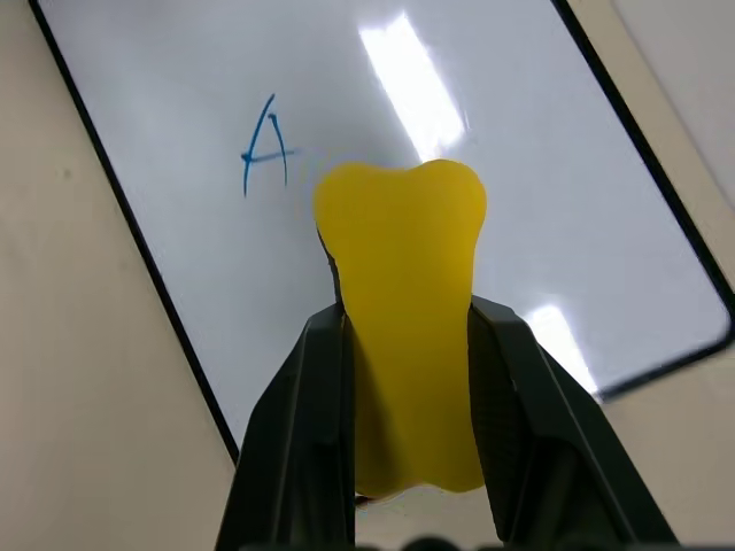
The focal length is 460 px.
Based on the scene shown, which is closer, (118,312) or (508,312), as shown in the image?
(508,312)

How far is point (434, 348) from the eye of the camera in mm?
88

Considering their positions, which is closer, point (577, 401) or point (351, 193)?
point (577, 401)

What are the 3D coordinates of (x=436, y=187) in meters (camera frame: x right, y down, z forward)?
(0.015, -0.018, 0.092)

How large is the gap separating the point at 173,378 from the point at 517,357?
0.19m

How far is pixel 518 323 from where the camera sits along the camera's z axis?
80mm

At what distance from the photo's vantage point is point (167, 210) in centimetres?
21.3

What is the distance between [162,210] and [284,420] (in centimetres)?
17.8

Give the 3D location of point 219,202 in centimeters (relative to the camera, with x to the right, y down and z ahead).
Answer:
(-6.5, -3.3, 20.8)

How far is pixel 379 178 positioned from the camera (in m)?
0.09

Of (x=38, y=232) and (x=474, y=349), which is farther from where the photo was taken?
(x=38, y=232)

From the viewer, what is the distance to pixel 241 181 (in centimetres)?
20.6

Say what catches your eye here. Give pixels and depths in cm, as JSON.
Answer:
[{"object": "eraser", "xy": [400, 218], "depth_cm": 9.0}]

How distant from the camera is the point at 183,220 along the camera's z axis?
0.21 m

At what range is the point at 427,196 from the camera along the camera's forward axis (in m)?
0.09

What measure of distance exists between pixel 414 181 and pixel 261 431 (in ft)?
0.18

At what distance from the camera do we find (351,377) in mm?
83

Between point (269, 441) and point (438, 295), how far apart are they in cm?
4.2
